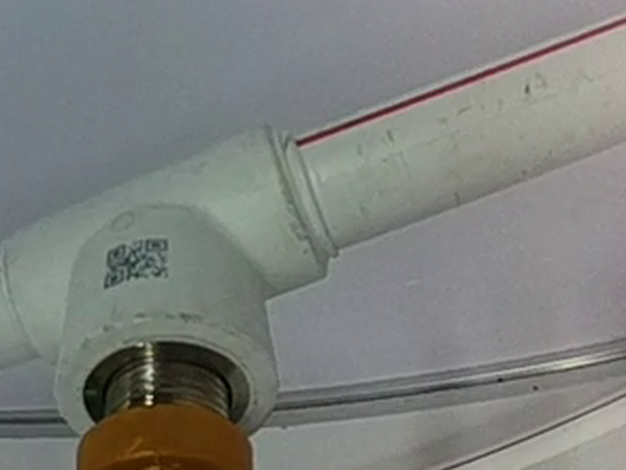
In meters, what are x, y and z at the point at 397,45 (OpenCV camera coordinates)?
(0.054, -0.116, 0.445)

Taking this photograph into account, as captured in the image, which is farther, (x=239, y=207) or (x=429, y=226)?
(x=429, y=226)

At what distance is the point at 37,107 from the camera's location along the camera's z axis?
50.1 cm

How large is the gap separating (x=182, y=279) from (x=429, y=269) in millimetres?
448

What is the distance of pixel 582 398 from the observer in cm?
53.6

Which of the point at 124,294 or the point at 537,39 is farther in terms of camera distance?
the point at 537,39

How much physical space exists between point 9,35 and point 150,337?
0.423 m

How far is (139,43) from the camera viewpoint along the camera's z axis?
0.461m

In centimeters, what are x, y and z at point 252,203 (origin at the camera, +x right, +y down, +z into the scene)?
(-1.1, -0.6, 13.7)

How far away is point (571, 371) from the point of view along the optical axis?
568 millimetres

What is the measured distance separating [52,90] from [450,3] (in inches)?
11.06

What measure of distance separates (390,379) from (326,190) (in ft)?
1.701

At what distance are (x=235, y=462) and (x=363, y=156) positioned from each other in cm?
6.3

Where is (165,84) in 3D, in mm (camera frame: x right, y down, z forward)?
(-99, -102, 480)

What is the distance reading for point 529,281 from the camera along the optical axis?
21.80 inches

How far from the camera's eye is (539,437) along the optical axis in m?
0.518

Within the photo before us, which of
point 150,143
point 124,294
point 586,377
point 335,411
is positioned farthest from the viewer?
point 335,411

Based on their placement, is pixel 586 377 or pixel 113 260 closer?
pixel 113 260

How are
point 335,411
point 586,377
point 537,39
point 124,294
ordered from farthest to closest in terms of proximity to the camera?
point 335,411 > point 586,377 > point 537,39 > point 124,294

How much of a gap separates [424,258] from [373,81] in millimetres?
152

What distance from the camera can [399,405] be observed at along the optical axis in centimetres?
60.2

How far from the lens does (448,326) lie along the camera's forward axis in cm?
59.4

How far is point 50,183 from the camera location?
1.796 ft
